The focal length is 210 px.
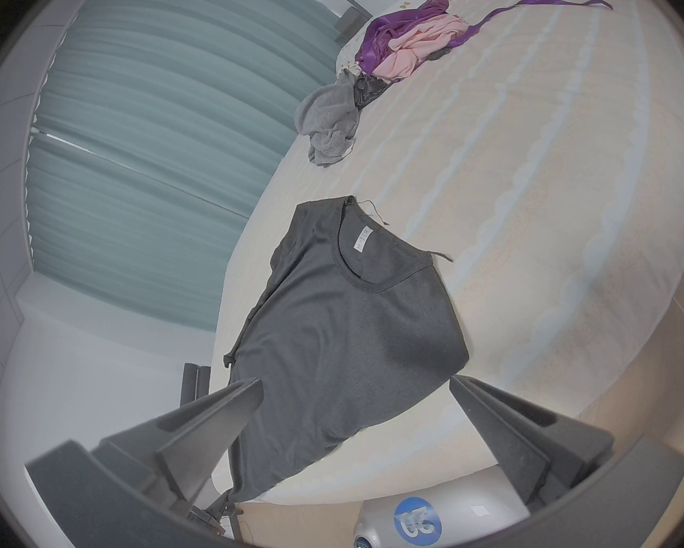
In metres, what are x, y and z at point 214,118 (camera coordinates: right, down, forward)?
(-0.898, -1.076, 1.095)

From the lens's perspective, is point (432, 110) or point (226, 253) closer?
point (432, 110)

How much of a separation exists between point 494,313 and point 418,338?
0.197 feet

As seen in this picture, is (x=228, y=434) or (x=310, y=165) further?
(x=310, y=165)

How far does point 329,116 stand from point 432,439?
21.50 inches

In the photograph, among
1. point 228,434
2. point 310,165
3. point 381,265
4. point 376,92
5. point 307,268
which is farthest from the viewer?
point 310,165

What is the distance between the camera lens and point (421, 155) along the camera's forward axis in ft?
0.728

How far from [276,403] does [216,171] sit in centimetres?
166.0

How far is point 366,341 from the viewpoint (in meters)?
0.194

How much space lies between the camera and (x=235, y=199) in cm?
151.4

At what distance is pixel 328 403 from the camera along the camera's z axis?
203 millimetres

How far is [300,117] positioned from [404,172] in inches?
14.16

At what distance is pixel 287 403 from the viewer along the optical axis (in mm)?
270

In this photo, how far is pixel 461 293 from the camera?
142mm

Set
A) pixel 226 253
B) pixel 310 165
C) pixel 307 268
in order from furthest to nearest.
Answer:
pixel 226 253, pixel 310 165, pixel 307 268

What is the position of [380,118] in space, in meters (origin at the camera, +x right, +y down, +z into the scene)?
(0.072, -0.304, 0.341)

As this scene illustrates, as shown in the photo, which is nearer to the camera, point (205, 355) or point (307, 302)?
point (307, 302)

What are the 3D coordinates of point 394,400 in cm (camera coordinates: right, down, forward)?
(4.2, 10.1, 14.6)

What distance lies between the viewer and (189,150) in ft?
3.814

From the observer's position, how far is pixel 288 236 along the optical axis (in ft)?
1.425

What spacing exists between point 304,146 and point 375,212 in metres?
0.708

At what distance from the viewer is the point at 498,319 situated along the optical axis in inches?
4.50

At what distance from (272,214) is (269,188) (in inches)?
18.56
